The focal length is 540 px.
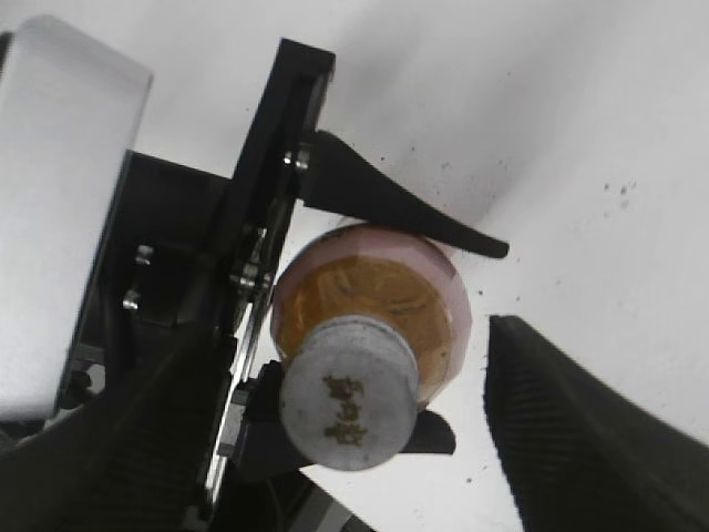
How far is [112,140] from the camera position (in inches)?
3.63

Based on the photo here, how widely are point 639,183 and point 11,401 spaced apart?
311mm

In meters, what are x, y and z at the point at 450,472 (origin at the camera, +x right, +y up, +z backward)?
(0.058, -0.140, -0.339)

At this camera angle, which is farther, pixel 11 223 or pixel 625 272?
pixel 625 272

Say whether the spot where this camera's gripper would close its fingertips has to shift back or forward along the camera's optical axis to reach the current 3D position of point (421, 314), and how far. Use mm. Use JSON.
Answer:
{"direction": "forward", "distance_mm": 27}

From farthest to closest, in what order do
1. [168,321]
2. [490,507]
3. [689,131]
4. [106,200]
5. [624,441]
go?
[490,507], [689,131], [168,321], [106,200], [624,441]

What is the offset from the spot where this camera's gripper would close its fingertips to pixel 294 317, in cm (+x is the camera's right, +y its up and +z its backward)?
(-1.7, 0.5, -3.2)

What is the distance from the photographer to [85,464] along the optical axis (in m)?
0.07

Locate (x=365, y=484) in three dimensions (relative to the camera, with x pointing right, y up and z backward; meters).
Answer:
(0.005, -0.151, -0.346)

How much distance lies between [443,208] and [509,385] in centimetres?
22.3

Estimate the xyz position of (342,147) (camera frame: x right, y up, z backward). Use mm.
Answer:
(-4, 29, -160)

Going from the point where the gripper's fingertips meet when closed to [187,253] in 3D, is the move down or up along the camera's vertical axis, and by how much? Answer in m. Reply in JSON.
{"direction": "up", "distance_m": 0.024}

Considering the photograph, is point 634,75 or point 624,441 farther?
point 634,75

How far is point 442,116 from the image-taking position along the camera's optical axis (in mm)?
314

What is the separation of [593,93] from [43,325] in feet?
0.98

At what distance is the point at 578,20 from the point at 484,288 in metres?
0.16

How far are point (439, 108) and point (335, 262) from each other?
18.8 cm

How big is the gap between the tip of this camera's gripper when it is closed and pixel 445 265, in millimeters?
56

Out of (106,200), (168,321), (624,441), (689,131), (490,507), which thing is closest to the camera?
(624,441)

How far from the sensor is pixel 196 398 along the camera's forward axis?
0.11m

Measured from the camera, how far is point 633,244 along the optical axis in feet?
1.02

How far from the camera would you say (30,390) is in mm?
92

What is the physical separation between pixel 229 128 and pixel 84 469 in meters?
0.28

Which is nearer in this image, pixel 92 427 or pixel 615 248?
pixel 92 427

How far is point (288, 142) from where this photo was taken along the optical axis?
0.17m

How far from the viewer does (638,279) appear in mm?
313

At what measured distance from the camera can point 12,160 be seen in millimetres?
87
